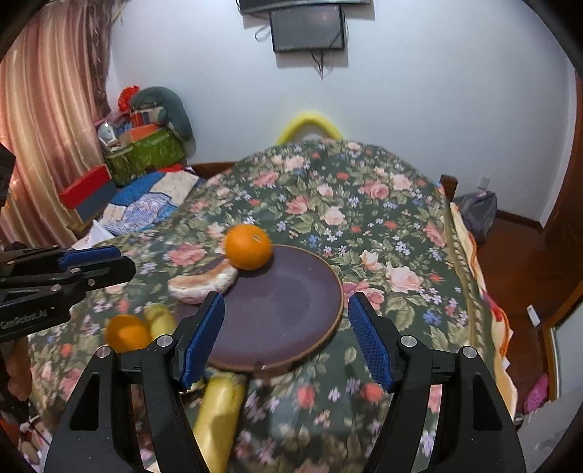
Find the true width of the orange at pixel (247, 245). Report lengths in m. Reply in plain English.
Somewhere near 0.062 meters.
